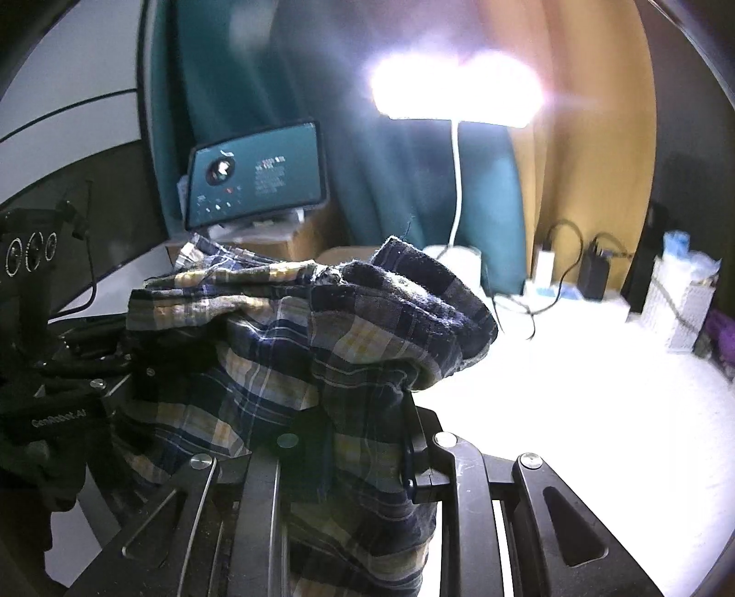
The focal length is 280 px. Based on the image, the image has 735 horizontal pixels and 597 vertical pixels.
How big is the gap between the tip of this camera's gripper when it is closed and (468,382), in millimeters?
193

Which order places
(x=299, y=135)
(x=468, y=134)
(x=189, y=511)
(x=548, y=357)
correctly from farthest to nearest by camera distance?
(x=299, y=135) → (x=548, y=357) → (x=468, y=134) → (x=189, y=511)

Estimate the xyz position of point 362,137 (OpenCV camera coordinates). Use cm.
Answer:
(-0.1, -25.5, 35.7)

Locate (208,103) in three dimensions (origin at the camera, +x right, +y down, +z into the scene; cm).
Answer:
(-32.5, -43.8, 40.3)

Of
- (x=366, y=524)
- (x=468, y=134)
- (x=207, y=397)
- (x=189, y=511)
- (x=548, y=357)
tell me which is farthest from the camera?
(x=548, y=357)

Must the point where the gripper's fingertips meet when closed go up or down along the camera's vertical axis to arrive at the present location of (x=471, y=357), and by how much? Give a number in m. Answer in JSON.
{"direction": "up", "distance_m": 0.019}

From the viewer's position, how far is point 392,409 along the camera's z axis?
8.8cm

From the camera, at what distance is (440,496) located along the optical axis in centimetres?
6.2

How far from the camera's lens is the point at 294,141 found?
0.391 m

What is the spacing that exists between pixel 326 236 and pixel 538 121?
0.393 m

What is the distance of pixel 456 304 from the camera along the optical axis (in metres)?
0.107

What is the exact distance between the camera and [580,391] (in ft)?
0.773

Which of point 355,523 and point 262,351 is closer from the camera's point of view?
point 355,523

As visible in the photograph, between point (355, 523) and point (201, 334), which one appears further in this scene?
point (201, 334)

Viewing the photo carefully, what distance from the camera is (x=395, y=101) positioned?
20.4cm

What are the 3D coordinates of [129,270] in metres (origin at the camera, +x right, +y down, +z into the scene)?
(-0.475, -0.084, 0.424)

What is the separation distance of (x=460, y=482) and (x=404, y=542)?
4.1cm

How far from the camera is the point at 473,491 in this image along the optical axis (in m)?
0.055

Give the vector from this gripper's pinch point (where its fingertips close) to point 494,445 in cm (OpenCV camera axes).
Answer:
(11.4, 8.1, 8.0)

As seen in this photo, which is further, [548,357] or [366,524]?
[548,357]

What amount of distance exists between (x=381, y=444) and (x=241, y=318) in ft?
0.256

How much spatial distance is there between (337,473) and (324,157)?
43.1 centimetres

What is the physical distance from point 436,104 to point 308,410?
0.265m

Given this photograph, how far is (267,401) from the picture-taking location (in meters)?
0.103

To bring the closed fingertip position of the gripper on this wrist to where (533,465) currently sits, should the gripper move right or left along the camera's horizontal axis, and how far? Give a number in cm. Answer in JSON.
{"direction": "right", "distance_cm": 4.6}

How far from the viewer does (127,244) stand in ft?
1.318

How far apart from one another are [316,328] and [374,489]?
2.19 inches
